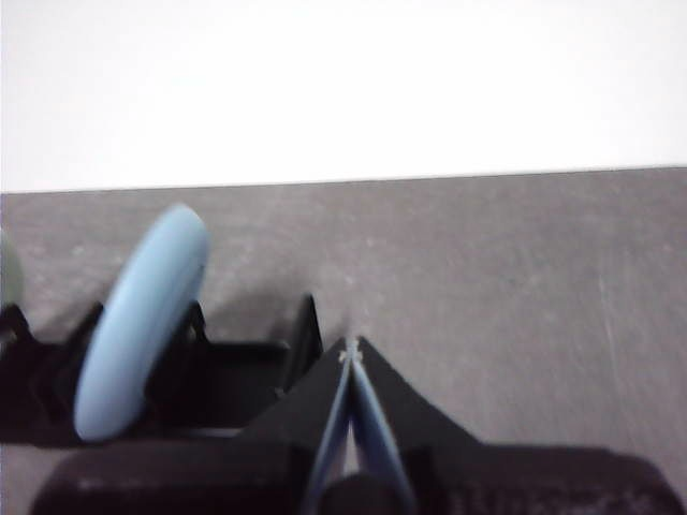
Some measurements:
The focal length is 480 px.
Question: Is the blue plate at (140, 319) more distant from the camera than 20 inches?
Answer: No.

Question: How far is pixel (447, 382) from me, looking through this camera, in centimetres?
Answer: About 44.3 centimetres.

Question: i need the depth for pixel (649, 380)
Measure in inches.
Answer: The depth is 16.7 inches.

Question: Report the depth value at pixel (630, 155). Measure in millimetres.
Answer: Looks like 748 millimetres.

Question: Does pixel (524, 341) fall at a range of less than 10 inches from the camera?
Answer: No.

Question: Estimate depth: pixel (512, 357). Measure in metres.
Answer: Approximately 0.459 metres.

